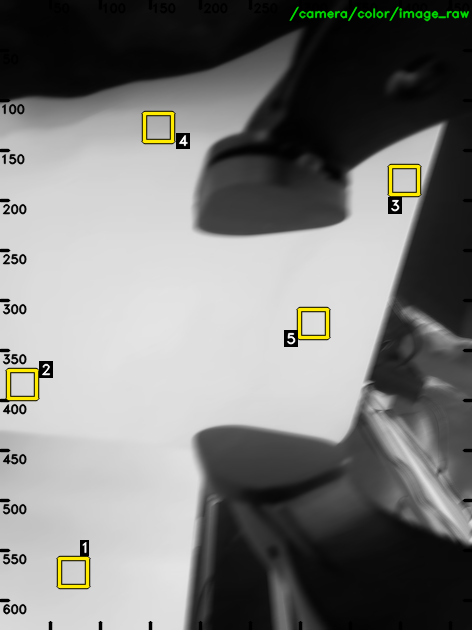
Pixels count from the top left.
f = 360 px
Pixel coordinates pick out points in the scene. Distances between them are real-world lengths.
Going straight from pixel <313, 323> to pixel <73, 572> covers 41.1 cm.
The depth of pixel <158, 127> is 23.7 cm.
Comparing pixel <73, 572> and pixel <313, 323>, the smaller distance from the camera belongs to pixel <313, 323>.
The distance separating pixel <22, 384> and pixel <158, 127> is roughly 24.0 cm.
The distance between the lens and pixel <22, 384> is 31.1 cm.
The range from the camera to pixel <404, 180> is 24.7 cm.
